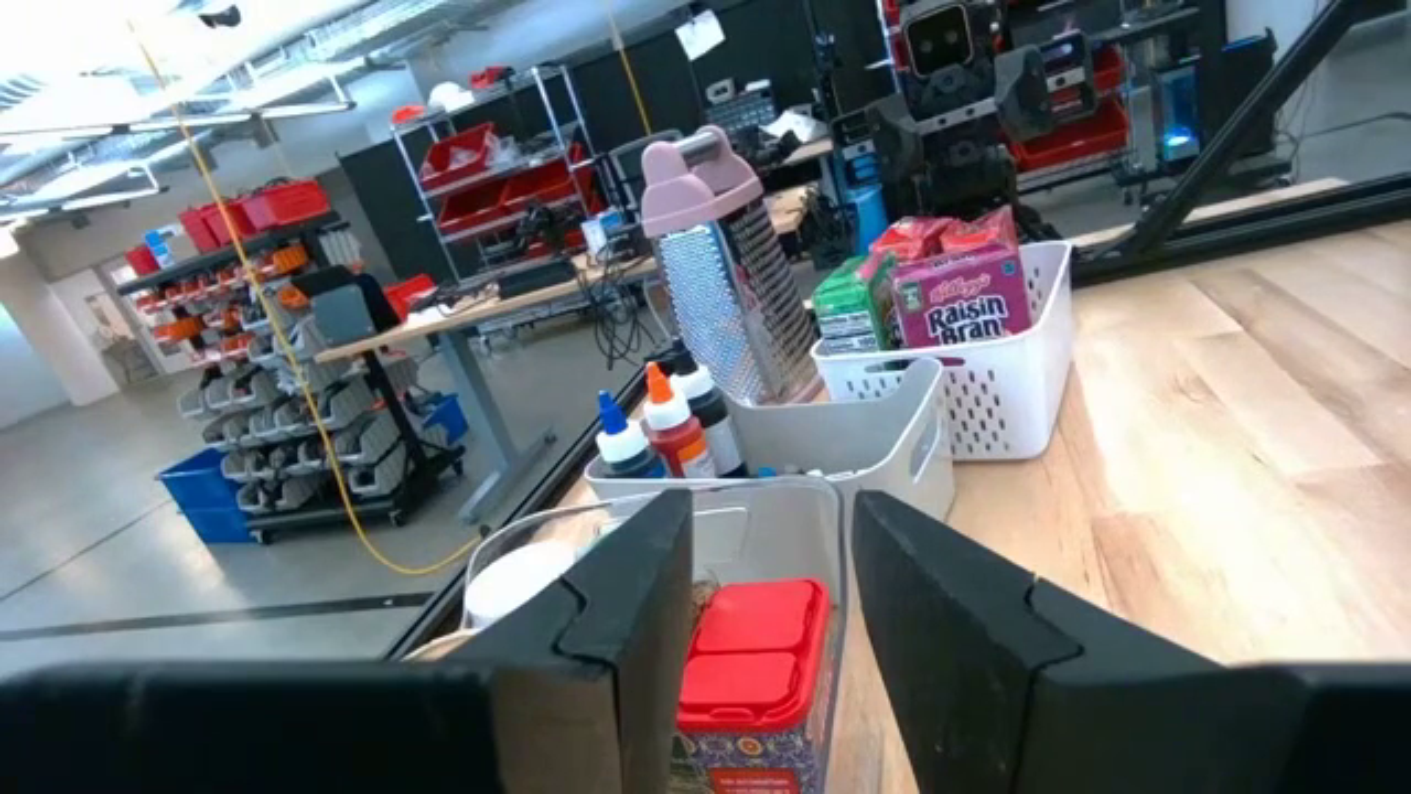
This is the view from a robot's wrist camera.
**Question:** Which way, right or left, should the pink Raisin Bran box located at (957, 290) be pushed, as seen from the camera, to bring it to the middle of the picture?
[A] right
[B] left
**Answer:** B

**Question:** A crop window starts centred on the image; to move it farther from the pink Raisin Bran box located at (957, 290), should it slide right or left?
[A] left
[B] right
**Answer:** A

